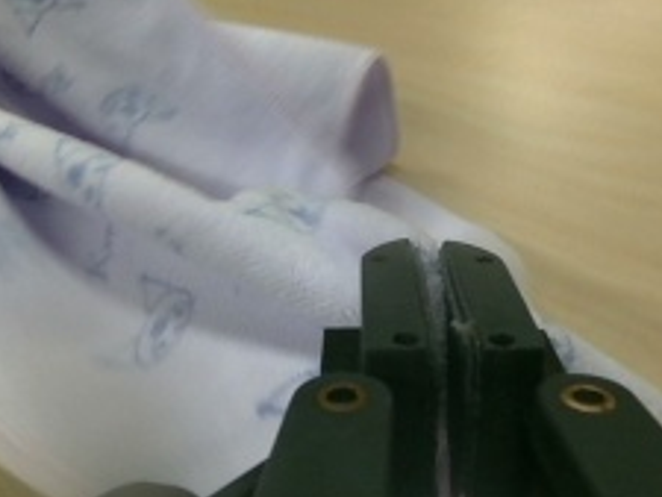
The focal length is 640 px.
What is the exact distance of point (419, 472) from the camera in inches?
3.14

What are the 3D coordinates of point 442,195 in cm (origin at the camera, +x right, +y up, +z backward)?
(5.6, 2.6, -31.5)

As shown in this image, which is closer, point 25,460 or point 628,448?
point 628,448

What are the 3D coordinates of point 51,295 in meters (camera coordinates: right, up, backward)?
(-0.073, -0.012, -0.171)

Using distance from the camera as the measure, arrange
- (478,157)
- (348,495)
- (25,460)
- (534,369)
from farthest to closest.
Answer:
1. (478,157)
2. (25,460)
3. (534,369)
4. (348,495)

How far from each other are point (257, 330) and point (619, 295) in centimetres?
15.8

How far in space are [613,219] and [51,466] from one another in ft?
0.761

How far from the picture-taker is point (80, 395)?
154 mm

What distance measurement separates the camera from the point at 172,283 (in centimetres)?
16.9

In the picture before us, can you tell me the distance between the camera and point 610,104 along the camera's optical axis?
317mm

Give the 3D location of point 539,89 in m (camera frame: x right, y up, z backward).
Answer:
(0.114, 0.087, -0.343)

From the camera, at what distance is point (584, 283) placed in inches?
10.04

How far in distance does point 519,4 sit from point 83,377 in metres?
0.361

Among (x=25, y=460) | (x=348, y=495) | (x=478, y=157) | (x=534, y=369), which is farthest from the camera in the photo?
(x=478, y=157)

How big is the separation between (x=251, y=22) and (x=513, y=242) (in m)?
0.332

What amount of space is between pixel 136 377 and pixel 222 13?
1.501 ft

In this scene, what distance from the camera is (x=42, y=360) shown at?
0.161 m

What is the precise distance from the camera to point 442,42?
1.335 feet

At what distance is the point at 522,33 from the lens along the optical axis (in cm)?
38.4

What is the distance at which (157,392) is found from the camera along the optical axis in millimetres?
153

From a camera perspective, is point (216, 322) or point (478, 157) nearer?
point (216, 322)

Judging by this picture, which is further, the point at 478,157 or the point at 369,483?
the point at 478,157

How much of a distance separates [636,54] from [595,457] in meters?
0.335
